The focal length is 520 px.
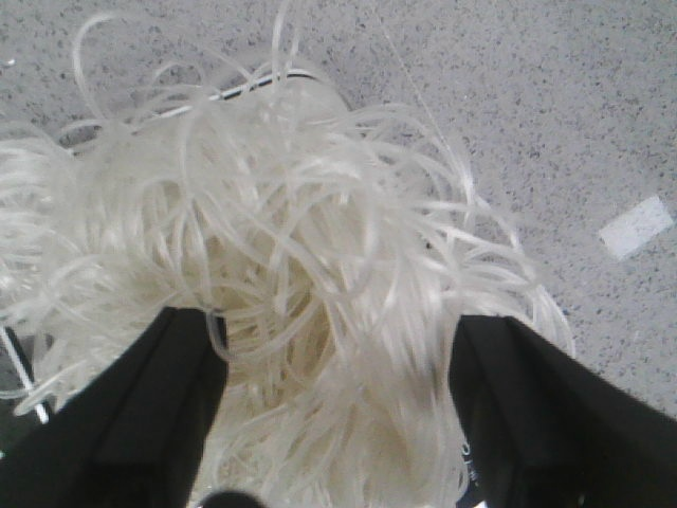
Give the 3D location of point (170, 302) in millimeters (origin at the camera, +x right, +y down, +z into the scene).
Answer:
(-42, 18, 130)

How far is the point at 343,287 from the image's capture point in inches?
4.72

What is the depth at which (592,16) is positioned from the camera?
0.296 m

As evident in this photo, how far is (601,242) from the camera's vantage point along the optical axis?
0.265 m

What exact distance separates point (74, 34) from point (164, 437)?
0.198m

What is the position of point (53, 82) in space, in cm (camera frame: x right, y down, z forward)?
(-11.5, -6.0, 21.0)

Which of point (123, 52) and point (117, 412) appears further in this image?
point (123, 52)

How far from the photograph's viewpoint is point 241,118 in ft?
0.463

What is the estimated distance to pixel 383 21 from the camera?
0.259m

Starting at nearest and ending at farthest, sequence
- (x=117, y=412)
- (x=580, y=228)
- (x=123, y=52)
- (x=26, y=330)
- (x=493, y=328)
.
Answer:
(x=117, y=412)
(x=493, y=328)
(x=26, y=330)
(x=123, y=52)
(x=580, y=228)

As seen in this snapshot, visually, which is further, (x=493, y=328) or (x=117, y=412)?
(x=493, y=328)

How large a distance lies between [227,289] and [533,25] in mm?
241

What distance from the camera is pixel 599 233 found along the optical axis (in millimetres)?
266

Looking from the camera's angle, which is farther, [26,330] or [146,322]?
[26,330]

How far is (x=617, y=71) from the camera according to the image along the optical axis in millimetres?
292

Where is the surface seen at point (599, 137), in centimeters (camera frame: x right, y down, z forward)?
(13.9, -5.0, 27.9)

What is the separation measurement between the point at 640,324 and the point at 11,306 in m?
0.273

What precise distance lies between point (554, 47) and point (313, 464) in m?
0.254

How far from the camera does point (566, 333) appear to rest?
24.6 centimetres

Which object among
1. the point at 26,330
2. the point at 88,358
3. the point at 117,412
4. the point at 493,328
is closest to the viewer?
the point at 117,412

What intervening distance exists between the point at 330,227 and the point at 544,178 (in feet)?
0.578

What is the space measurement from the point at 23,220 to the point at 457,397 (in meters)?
0.148

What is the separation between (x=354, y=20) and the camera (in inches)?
10.02
